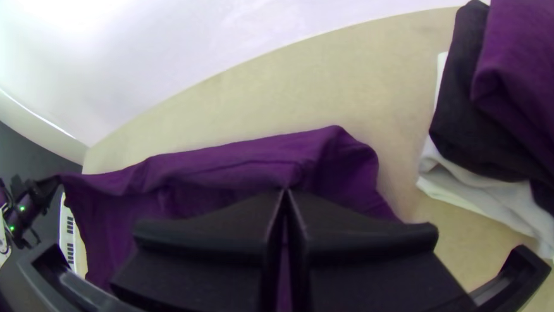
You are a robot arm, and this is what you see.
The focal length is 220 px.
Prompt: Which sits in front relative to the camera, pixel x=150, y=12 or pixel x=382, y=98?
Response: Pixel x=382, y=98 sits closer.

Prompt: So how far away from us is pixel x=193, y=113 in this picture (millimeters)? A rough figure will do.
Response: I'd say 293 millimeters.

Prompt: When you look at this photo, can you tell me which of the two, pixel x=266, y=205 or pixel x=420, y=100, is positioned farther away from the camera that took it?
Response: I think pixel x=420, y=100.

